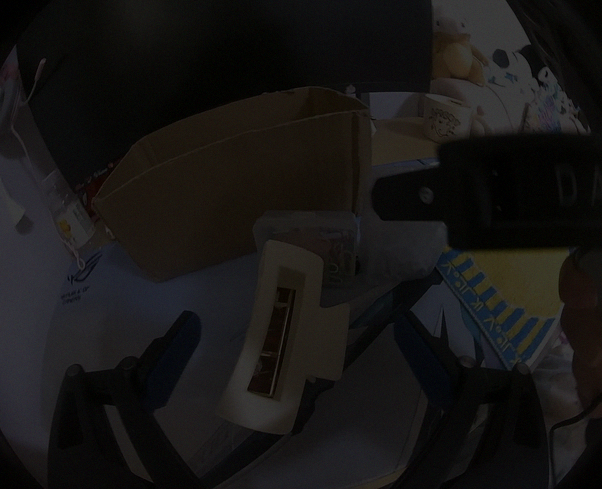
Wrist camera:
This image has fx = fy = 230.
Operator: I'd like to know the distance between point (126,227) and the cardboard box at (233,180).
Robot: 3.7 in.
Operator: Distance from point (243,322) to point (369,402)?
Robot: 4.1 in.
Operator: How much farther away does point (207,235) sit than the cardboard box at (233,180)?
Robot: 1.1 in.
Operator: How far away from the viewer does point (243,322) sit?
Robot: 6.3 in.
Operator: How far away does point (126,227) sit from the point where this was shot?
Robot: 5.6 in.
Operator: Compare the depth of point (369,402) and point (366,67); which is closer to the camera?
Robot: Point (369,402).
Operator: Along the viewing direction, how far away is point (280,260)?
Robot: 5.1 in.
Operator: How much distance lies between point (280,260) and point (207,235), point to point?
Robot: 3.0 in.
